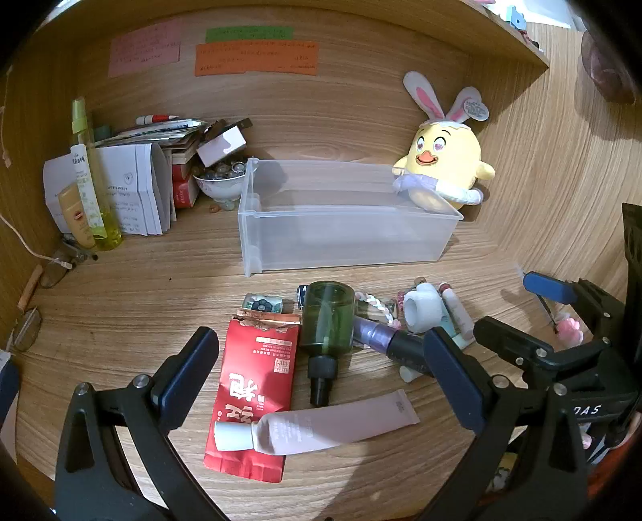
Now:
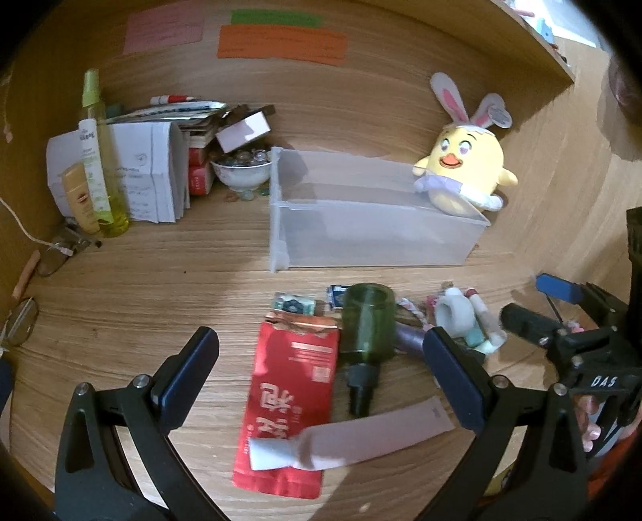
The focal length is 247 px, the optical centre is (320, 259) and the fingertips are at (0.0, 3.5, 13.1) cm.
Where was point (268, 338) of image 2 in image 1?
[235, 334]
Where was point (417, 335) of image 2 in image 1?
[380, 330]
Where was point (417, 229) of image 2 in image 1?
[394, 228]
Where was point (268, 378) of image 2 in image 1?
[235, 369]
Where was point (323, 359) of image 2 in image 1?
[284, 352]
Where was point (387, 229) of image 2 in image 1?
[362, 230]
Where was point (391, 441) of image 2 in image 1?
[352, 432]
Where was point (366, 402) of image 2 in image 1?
[325, 393]
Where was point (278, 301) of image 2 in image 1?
[249, 302]
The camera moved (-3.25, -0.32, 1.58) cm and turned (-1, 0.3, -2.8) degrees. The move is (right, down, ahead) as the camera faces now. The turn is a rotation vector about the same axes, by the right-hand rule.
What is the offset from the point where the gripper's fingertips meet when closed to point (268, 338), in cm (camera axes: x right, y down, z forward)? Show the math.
Match in image 1: (235, 334)
Lens distortion: too large to triangulate
Estimated depth ≈ 16.0 cm
Right of the camera ≈ -3.6 cm
Down from the camera ≈ 5.4 cm
From the fingertips = (right, down, depth) - fingertips = (-3.6, 5.4, 16.0) - (0.0, 3.5, 13.1) = (-3.6, 1.9, 2.9) cm
Between the fingers? no
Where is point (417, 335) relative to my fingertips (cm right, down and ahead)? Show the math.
Match in image 1: (380, 330)
Lens distortion: too large to triangulate
Estimated depth ≈ 17.6 cm
Right of the camera ≈ 7.6 cm
Down from the camera ≈ 5.9 cm
From the fingertips = (right, down, depth) - fingertips = (7.6, 5.9, 17.6) - (0.0, 3.5, 13.1) = (7.6, 2.4, 4.5) cm
Between the fingers? no
